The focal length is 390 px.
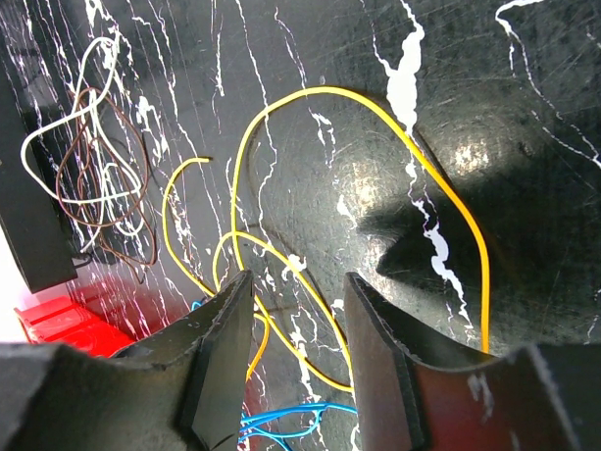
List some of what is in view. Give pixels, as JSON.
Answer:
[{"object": "yellow cable", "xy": [292, 267]}]

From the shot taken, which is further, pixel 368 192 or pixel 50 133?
pixel 50 133

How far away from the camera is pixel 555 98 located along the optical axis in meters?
0.093

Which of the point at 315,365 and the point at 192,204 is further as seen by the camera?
the point at 192,204

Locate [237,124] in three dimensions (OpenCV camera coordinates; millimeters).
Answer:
(-30, -49, 185)

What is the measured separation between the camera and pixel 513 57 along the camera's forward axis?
9.7 cm

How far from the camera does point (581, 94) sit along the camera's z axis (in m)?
0.089

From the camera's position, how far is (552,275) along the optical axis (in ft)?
0.347

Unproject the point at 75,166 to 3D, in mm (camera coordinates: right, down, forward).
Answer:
(-238, -63, 404)

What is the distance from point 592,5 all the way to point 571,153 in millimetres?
32

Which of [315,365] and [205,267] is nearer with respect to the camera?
[315,365]

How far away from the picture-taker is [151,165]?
26.9 cm

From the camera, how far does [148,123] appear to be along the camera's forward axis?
252 millimetres

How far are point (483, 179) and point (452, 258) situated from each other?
29mm

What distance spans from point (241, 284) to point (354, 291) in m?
0.036

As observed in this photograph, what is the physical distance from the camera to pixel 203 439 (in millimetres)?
72

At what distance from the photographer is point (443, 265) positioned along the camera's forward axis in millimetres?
129

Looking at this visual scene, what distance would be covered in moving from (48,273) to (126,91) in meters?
0.292
